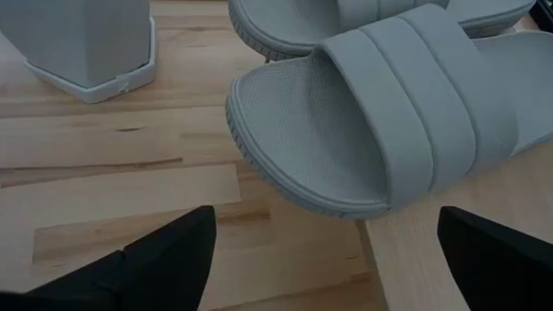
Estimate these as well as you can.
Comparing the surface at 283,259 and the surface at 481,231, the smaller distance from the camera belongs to the surface at 481,231.
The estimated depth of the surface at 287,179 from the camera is 17.2 centimeters.
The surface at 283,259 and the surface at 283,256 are 0.3 centimeters apart.
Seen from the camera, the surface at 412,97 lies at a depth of 17.0 centimeters.
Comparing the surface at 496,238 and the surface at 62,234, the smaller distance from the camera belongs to the surface at 496,238.
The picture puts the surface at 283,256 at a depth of 32.3 centimeters.
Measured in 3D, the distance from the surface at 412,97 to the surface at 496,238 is 10.6 centimeters.
